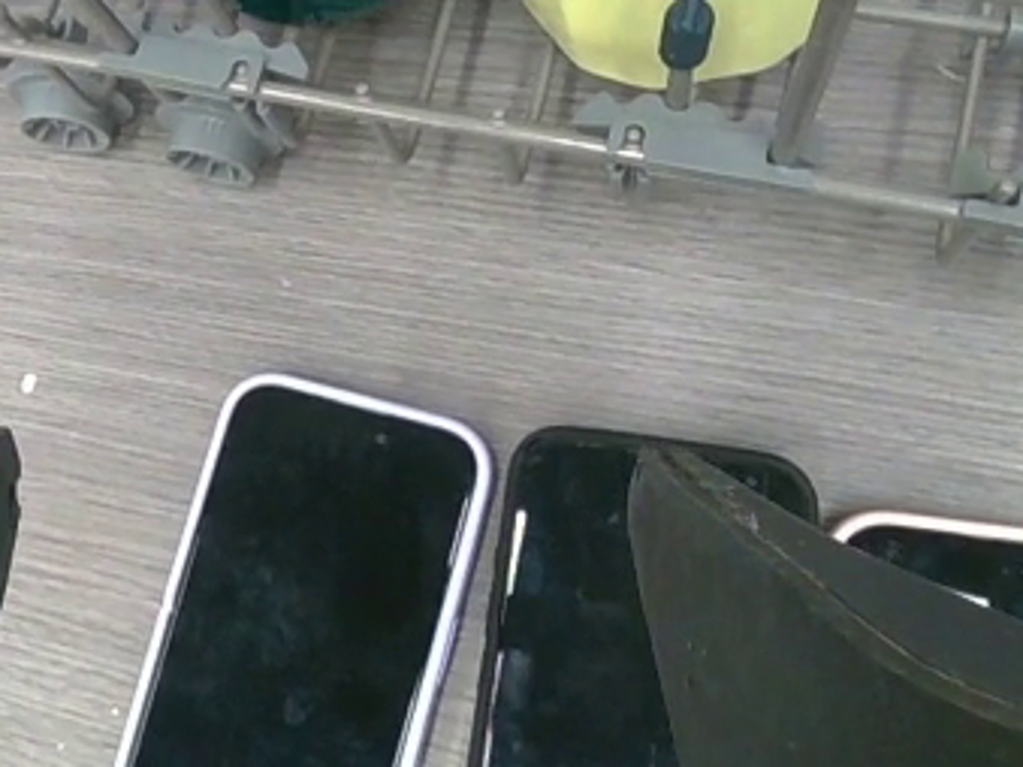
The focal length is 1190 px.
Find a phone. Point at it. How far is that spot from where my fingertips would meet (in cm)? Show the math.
Where the fingertips would meet: at (317, 474), depth ≈ 14.9 cm
Phone: at (312, 611), depth ≈ 30.3 cm
Forward = object depth - fingertip depth = 30.3 - 14.9 = 15.4 cm
Right of the fingertips ≈ -0.4 cm
Down from the fingertips ≈ 5.4 cm
Distance = √(forward² + right² + down²) = √(15.4² + (-0.4)² + 5.4²) = 16.3 cm
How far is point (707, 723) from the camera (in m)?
0.119
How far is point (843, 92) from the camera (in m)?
0.309
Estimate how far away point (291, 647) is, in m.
0.302
